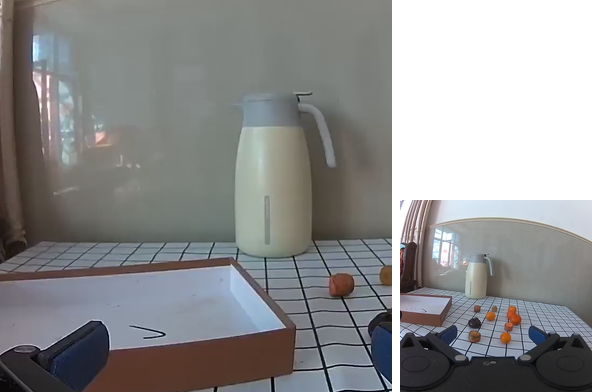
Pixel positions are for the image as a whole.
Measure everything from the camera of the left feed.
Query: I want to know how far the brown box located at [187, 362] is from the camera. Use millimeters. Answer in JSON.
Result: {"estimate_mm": 301}
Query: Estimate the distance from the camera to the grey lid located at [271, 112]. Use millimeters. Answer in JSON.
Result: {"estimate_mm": 621}
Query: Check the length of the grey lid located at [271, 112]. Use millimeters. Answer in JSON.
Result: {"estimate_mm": 90}
